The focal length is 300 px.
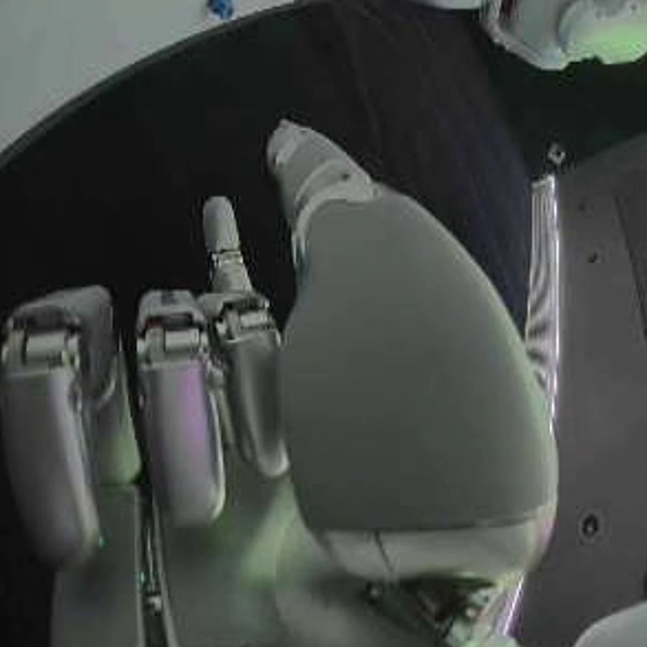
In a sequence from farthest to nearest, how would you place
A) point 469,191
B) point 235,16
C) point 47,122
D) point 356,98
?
point 469,191 > point 356,98 > point 235,16 > point 47,122

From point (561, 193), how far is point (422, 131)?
1.786 meters

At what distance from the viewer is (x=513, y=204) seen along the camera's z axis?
1.746m

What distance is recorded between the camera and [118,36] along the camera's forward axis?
14.1 cm

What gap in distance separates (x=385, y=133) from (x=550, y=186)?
83.64 inches

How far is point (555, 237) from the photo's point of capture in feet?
5.774

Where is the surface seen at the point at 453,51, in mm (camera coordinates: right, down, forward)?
(925, -1428, 1556)

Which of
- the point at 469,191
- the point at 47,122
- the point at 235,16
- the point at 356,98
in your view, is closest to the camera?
the point at 47,122

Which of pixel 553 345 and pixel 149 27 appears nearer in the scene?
pixel 149 27

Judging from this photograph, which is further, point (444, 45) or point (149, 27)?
point (444, 45)

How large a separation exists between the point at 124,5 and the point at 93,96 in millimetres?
79

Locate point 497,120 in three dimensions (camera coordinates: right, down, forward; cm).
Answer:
(139.6, -120.6, 186.9)

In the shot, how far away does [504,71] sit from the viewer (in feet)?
6.076

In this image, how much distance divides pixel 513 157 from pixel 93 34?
2.646 metres

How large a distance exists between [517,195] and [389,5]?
56.63 inches

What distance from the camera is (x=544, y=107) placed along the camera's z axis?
1.889m

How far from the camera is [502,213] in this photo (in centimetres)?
156.8

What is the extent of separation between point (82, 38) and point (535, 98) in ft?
9.823

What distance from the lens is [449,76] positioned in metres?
1.405

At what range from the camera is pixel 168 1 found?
0.152 metres

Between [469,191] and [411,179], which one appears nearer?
[411,179]

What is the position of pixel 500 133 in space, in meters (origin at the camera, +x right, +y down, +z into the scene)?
(1.370, -1.092, 1.838)

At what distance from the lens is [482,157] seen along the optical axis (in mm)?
1500
